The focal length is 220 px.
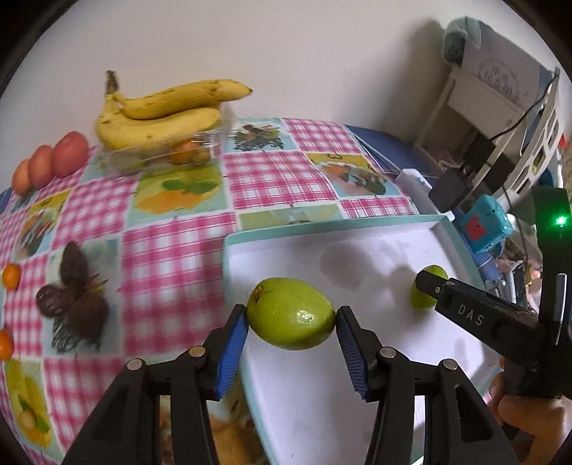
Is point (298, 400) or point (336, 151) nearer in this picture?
point (298, 400)

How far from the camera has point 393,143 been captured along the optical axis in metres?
0.435

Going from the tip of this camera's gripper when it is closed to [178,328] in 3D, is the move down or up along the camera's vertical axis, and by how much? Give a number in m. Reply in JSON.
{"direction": "down", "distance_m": 0.027}

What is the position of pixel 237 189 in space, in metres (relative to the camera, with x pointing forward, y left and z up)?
(0.235, 0.059, 0.069)

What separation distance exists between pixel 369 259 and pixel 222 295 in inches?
5.87

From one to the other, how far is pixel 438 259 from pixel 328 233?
0.166 meters

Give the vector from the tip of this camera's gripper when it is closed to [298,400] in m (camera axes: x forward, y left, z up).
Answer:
(0.008, -0.007, -0.077)

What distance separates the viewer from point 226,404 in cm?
12.9

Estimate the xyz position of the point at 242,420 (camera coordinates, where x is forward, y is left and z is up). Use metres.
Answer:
(0.124, 0.034, -0.125)

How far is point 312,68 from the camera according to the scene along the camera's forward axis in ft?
0.984

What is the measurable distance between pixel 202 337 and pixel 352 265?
153mm

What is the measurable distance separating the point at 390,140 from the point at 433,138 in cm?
17.2

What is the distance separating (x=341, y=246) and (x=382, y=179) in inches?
6.64

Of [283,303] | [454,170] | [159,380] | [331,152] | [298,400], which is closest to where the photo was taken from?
[159,380]

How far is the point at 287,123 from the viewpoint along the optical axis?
1.171ft

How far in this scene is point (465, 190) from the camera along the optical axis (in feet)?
0.740

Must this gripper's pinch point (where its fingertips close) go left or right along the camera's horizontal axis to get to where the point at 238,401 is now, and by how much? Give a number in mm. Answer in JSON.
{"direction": "left", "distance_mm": 38}

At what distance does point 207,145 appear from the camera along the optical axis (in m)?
0.234

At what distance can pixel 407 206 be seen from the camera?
11.08 inches

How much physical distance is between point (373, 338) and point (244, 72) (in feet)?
1.353

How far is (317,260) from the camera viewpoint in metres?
0.205

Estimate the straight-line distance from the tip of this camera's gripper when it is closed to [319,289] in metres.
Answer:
0.066

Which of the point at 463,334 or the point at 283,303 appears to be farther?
the point at 463,334

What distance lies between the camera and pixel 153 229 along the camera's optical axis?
18.7cm

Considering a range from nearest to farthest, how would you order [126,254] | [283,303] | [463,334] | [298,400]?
[283,303] < [298,400] < [126,254] < [463,334]

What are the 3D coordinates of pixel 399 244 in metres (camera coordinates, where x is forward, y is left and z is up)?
(0.239, -0.131, 0.008)

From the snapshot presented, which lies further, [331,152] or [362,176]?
[331,152]
